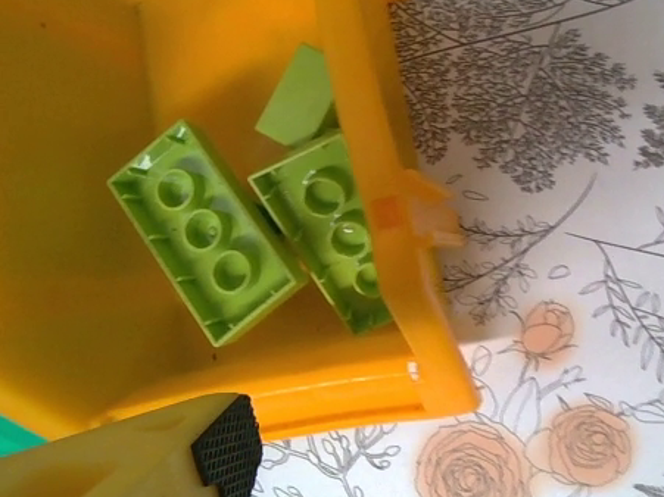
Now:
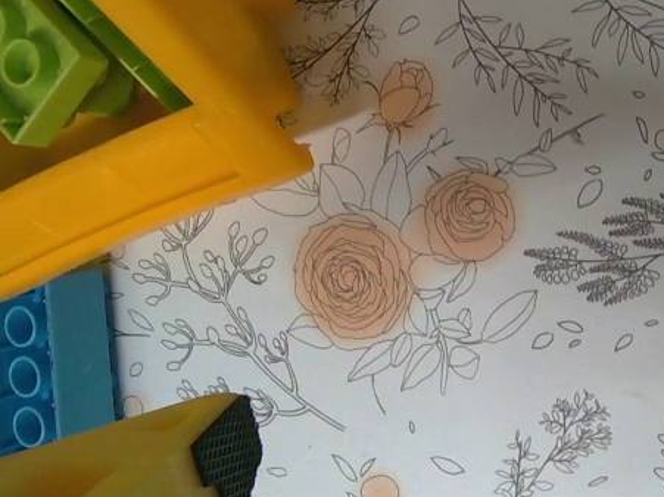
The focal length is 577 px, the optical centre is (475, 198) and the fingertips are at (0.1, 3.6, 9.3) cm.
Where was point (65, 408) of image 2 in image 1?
out of view
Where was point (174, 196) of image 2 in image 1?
[361, 411]
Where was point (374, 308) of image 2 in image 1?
out of view
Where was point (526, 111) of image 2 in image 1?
[652, 367]
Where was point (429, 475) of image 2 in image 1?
out of view
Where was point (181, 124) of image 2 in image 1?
[395, 366]
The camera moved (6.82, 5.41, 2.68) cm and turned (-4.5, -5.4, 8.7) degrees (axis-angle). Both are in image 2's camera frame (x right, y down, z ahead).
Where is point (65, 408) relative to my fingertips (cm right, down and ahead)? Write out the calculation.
In image 1: out of view, so can't triangulate
Depth by eye ≈ 17.7 cm
Right of the camera ≈ -12.8 cm
Down from the camera ≈ 6.6 cm
Offset = (right, down, depth) - fingertips = (-12.8, 6.6, 17.7) - (0.1, 3.6, 9.3) = (-12.9, 3.0, 8.4) cm
If I closed now, would that point be between the fingertips? no
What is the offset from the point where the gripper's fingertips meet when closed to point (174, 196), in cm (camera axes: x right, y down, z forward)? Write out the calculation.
In image 1: (361, 411)
Lens distortion: small
Corrected for the turn = (361, 411) rotated by (4.5, 5.4, -8.7) degrees = (447, 369)
Shift in x = 447 - 174 = 273 px
Pixels from centre = 447 - 475 = -28 px
Depth = (focal length × move right - pixels from centre × move ahead) / shift = (577 × 6.82 - (-28) × 2.68) / 273 = (3935.14 - (-75.04)) / 273 = 4010.18 / 273 = 14.7 cm
Right of the camera = (x - centre x) × depth / focal length = (174 - 475) × 14.7 / 577 = -7.7 cm
Down from the camera = (y - centre y) × depth / focal length = (196 - 198) × 14.7 / 577 = -0.1 cm
Offset = (right, down, depth) - fingertips = (-7.7, -0.1, 14.7) - (0.1, 3.6, 9.3) = (-7.8, -3.7, 5.4) cm
If I closed now, would that point be between the fingertips? no
